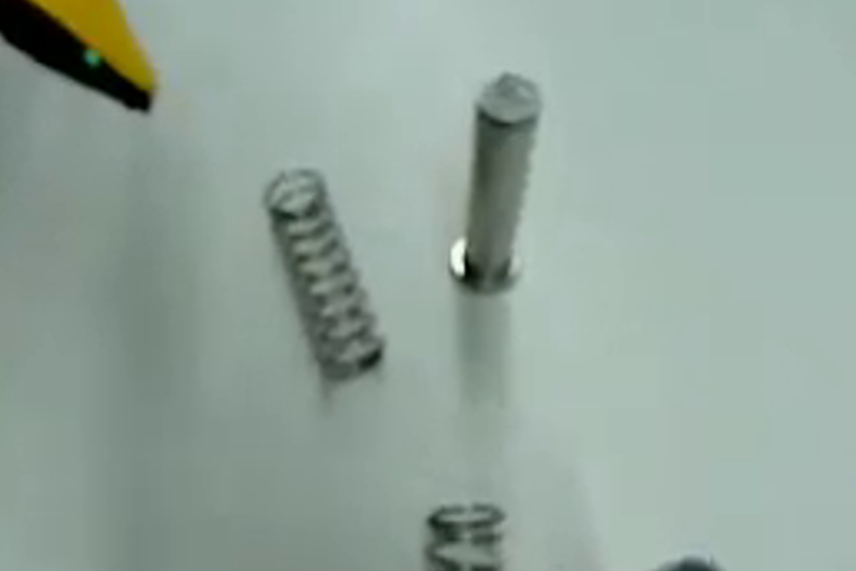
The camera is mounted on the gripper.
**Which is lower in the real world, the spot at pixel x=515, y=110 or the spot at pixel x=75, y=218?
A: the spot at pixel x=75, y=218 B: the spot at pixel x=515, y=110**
A

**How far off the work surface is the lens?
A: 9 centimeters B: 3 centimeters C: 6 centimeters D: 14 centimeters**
D

